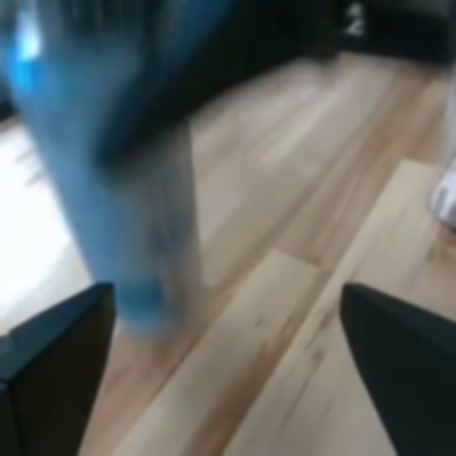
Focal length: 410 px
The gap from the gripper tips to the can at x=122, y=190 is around 52 millimetres.
